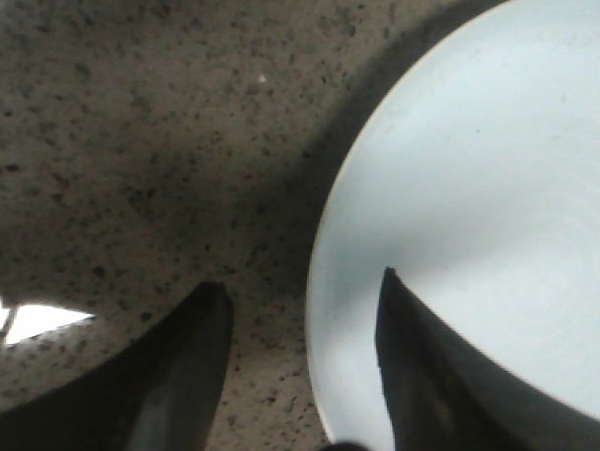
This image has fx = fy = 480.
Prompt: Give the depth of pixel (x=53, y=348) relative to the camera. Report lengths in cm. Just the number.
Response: 13.5

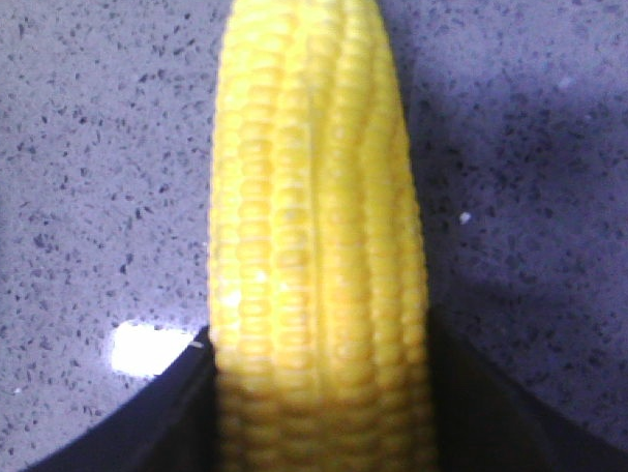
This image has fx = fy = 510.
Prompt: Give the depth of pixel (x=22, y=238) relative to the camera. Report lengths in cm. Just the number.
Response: 15.3

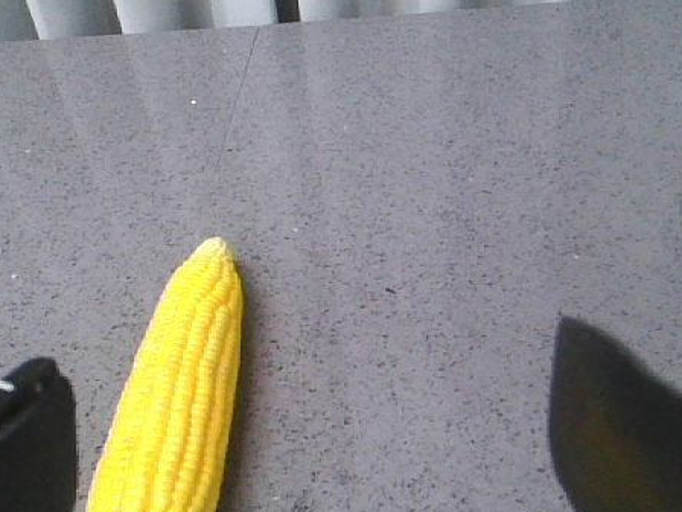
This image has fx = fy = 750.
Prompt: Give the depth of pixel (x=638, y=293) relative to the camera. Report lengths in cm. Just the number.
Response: 40.6

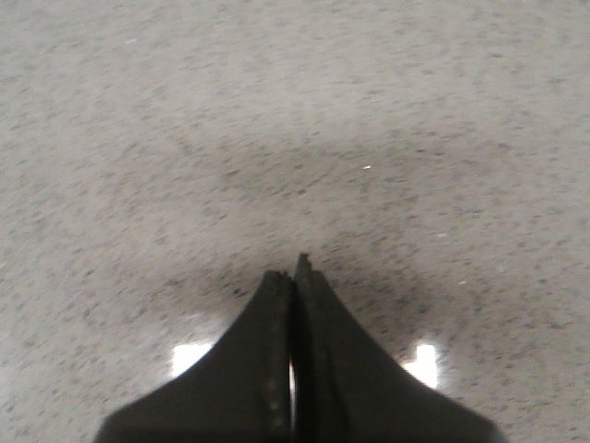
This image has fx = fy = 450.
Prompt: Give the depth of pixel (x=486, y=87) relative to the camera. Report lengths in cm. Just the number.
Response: 23.9

